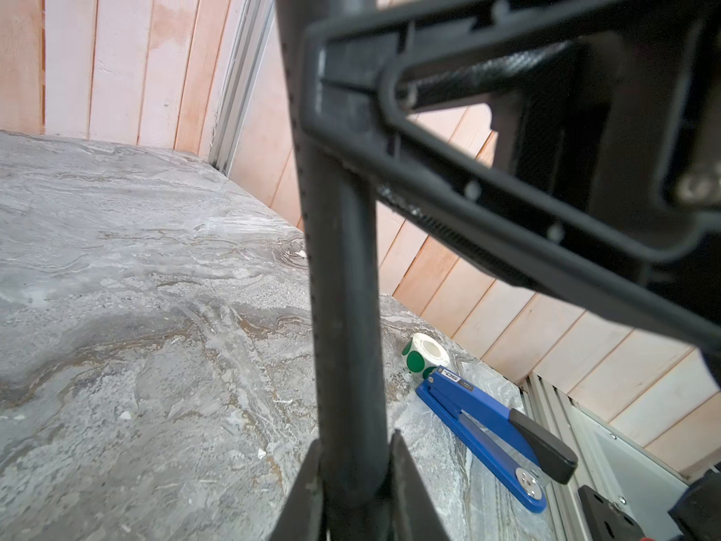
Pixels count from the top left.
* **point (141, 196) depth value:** 0.36 meters
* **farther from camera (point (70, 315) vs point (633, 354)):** point (633, 354)
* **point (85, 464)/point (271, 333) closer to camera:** point (85, 464)
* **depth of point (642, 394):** 0.48 meters
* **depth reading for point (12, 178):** 0.28 meters
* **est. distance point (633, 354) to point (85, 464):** 0.65 meters
